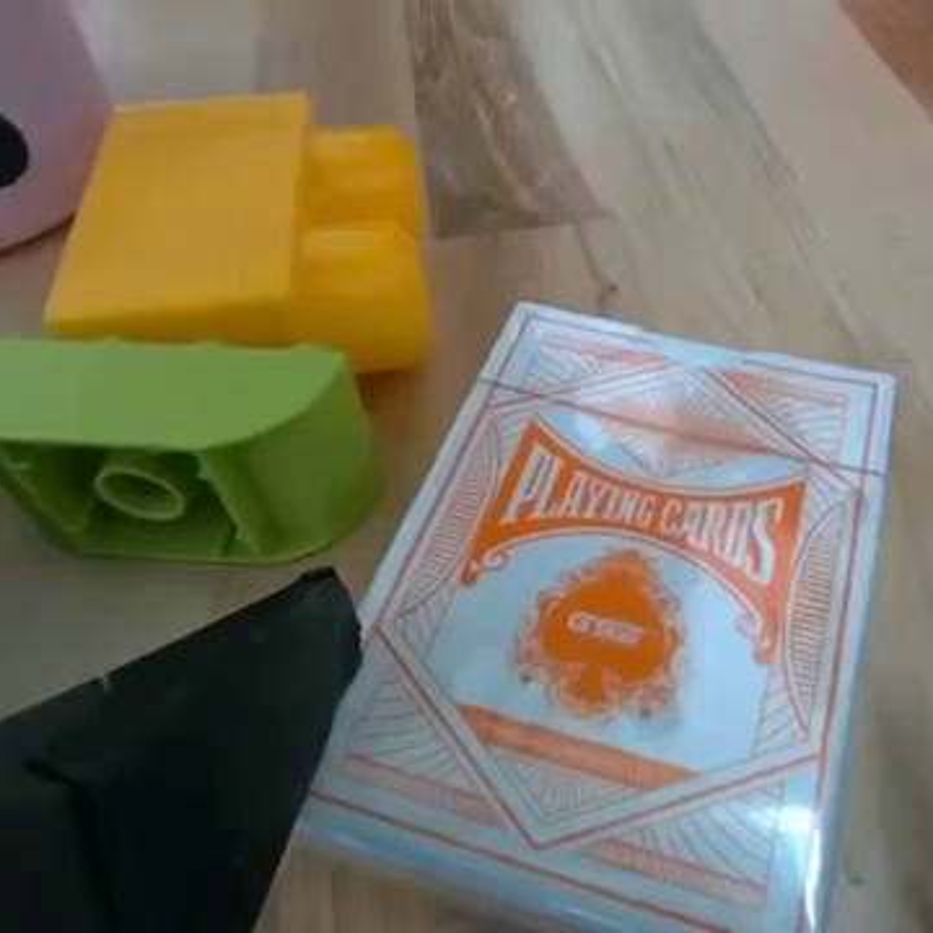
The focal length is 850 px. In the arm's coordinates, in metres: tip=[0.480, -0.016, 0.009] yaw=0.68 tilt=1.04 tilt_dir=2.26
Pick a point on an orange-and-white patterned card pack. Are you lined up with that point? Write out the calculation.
Orange-and-white patterned card pack: pixel (584, 765)
Spot straight below the gripper: (658, 651)
Offset right in the picture ~ -0.011 m
Offset up in the picture ~ -0.015 m
Picture right, in the arm's axes = (cos(yaw), sin(yaw)) = (cos(0.68), sin(0.68)) = (0.778, 0.629)
Picture up, in the arm's axes = (-sin(yaw), cos(yaw)) = (-0.629, 0.778)
Move = offset right * picture right + offset up * picture up = -0.011 * (0.778, 0.629) + (-0.015) * (-0.629, 0.778) = (0.001, -0.019) m
Goal = tip + move = (0.480, -0.016) + (0.001, -0.019) = (0.481, -0.035) m
Length of the move = sqrt(0.001**2 + (-0.019)**2) = 0.019 m
Lined up (within 0.02 m)? 0.019 < 0.02, so yes
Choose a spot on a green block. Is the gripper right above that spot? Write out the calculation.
Green block: pixel (180, 452)
Spot straight below the gripper: (658, 651)
Offset right in the picture ~ -0.071 m
Offset up in the picture ~ 0.027 m
Picture right, in the arm's axes = (cos(yaw), sin(yaw)) = (cos(0.68), sin(0.68)) = (0.778, 0.629)
Picture up, in the arm's axes = (-sin(yaw), cos(yaw)) = (-0.629, 0.778)
Move = offset right * picture right + offset up * picture up = -0.071 * (0.778, 0.629) + 0.027 * (-0.629, 0.778) = (-0.072, -0.024) m
Goal = tip + move = (0.480, -0.016) + (-0.072, -0.024) = (0.408, -0.040) m
Length of the move = sqrt((-0.072)**2 + (-0.024)**2) = 0.076 m
Lined up (within 0.02 m)? 0.076 >= 0.02, so no
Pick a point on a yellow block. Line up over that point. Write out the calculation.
Yellow block: pixel (250, 224)
Spot straight below the gripper: (658, 651)
Offset right in the picture ~ -0.067 m
Offset up in the picture ~ 0.070 m
Picture right, in the arm's axes = (cos(yaw), sin(yaw)) = (cos(0.68), sin(0.68)) = (0.778, 0.629)
Picture up, in the arm's axes = (-sin(yaw), cos(yaw)) = (-0.629, 0.778)
Move = offset right * picture right + offset up * picture up = -0.067 * (0.778, 0.629) + 0.070 * (-0.629, 0.778) = (-0.096, 0.012) m
Goal = tip + move = (0.480, -0.016) + (-0.096, 0.012) = (0.384, -0.004) m
Length of the move = sqrt((-0.096)**2 + 0.012**2) = 0.097 m
Lined up to begin with (within 0.02 m)? 0.097 >= 0.02, so no
